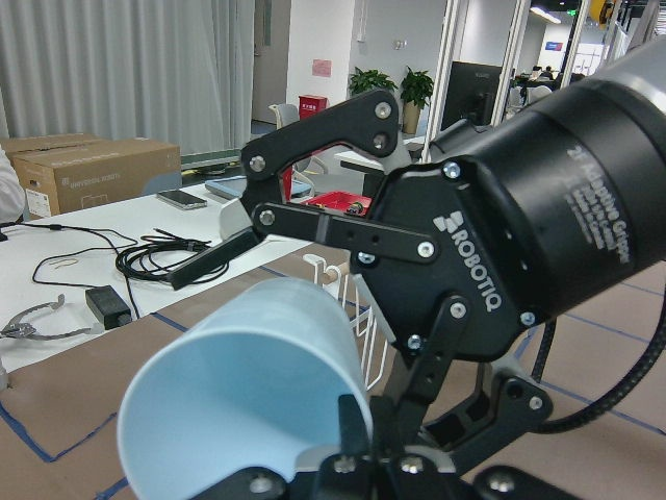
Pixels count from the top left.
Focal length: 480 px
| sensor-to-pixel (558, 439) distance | 0.571 m |
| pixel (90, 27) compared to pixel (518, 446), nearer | pixel (518, 446) |
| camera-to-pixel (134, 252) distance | 1.075 m |
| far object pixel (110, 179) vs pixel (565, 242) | pixel (110, 179) |
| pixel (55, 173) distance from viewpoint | 2.560 m |
